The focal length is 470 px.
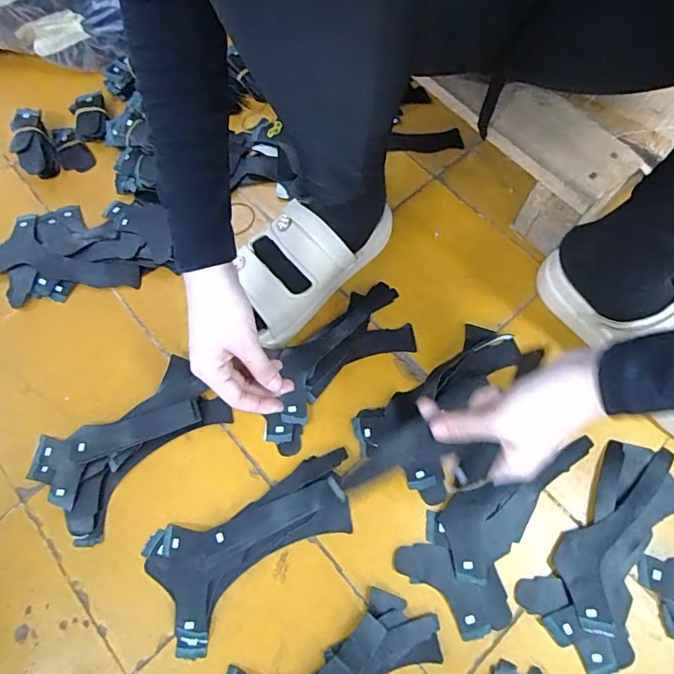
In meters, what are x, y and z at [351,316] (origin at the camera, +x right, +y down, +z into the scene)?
(0.016, -0.023, 0.535)

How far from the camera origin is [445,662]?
417 millimetres

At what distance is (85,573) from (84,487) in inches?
3.14

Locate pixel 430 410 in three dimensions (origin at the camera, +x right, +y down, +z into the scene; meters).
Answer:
(0.075, 0.059, 0.375)

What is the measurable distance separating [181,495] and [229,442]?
7.0 cm

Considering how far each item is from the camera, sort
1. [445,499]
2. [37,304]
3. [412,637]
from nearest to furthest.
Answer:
[412,637], [445,499], [37,304]

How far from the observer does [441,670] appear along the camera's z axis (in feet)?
1.36

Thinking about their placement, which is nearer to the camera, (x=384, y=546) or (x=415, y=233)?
(x=384, y=546)

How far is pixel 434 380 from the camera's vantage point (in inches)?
19.54

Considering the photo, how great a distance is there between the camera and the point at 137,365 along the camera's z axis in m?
0.53

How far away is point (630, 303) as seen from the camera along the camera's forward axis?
0.43m

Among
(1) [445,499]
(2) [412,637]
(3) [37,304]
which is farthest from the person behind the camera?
(3) [37,304]

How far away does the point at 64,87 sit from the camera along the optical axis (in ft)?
2.19

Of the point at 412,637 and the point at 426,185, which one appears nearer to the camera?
the point at 412,637

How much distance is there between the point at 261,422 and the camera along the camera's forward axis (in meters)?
0.49

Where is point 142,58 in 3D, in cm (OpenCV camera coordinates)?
(-14.0, -20.1, 33.6)

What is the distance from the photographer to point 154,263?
1.831ft

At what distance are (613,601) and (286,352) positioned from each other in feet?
1.27

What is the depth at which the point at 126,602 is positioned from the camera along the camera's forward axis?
0.44m

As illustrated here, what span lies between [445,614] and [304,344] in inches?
11.57

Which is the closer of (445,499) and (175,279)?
(445,499)

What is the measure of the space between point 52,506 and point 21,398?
128 millimetres

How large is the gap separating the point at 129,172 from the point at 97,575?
1.507 ft
